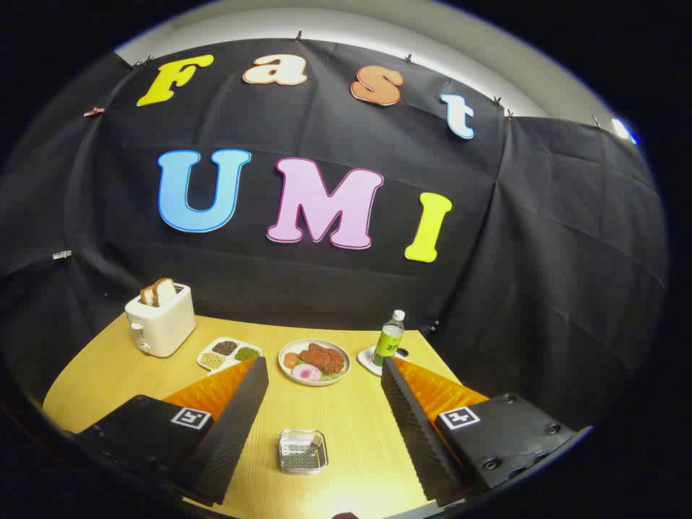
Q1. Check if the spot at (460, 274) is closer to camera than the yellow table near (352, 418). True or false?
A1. false

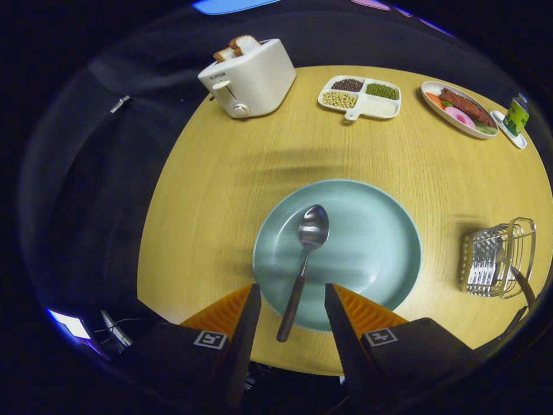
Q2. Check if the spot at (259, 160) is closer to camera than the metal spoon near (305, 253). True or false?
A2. false

